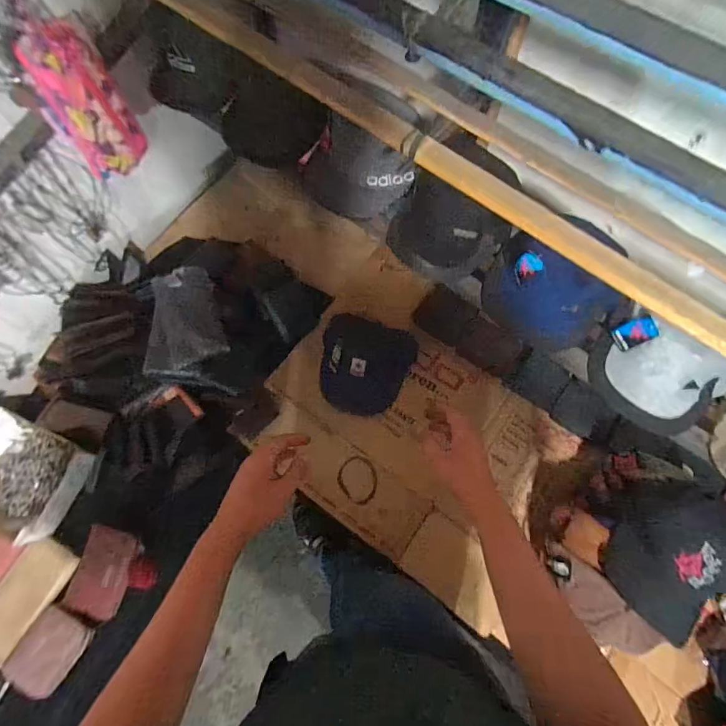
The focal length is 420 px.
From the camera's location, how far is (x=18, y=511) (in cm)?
80.3

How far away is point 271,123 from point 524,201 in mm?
605

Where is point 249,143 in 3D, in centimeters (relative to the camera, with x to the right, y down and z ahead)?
(-24.2, -46.8, 90.0)

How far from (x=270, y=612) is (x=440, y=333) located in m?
1.029

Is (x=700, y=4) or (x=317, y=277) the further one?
(x=317, y=277)

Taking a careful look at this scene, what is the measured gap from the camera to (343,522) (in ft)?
2.697

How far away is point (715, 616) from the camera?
73.6 centimetres

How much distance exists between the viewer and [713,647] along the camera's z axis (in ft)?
2.358

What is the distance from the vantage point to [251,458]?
1.796 ft

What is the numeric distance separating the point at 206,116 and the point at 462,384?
0.777 metres

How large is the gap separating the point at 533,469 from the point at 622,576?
0.242 m

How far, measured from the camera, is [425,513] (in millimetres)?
821

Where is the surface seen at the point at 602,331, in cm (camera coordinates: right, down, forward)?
(38.9, -5.1, 68.6)

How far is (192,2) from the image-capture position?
643 millimetres

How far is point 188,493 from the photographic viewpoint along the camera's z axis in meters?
0.828

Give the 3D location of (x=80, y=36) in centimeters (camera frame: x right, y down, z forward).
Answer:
(-39.8, -46.1, 59.5)

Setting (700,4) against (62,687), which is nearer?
(700,4)

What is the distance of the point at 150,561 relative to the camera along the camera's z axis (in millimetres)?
790

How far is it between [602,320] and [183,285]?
0.738 metres

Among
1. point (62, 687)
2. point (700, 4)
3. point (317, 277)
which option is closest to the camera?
point (700, 4)

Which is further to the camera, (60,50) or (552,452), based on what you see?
(552,452)

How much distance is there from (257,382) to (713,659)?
0.956 metres

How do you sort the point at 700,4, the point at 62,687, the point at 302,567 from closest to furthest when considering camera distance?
the point at 700,4 < the point at 62,687 < the point at 302,567
